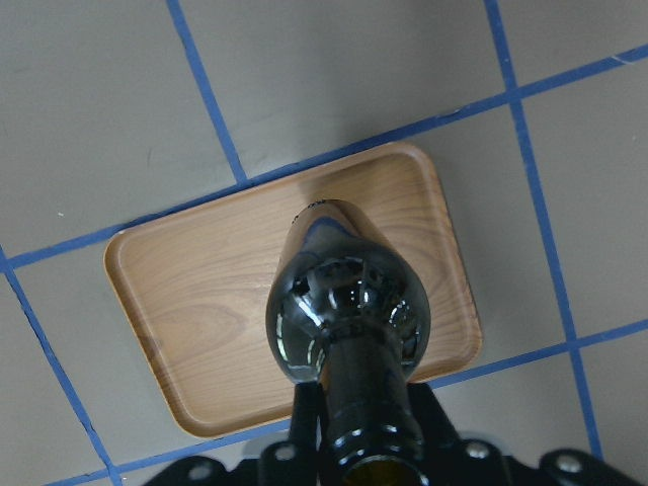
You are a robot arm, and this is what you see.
Q1. Now find how far the tray located at <204, 315> is from the bottle located at <349, 315>. Roughly is fine. Answer in a sentence.
A1. Measured point to point, the bottle located at <349, 315> and the tray located at <204, 315> are 29cm apart.

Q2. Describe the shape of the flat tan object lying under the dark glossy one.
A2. Rectangle with rounded corners

Q3. What is the range offset of the tray located at <204, 315> behind the bottle located at <349, 315>? Roughly is fine. Answer in a sentence.
A3. Depth-wise, the tray located at <204, 315> exceeds the bottle located at <349, 315> by 26cm.

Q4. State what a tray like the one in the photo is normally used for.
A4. Carrying or serving food and drinks

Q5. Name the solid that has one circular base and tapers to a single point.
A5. A cone

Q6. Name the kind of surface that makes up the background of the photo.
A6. Grey tiles with blue lines

Q7. Which of the point at <186, 60> and the point at <328, 297> is at the front, depth-wise? Answer in a sentence.
A7. The point at <186, 60> and the point at <328, 297> differ in depth, and the closer of them is the point at <328, 297>.

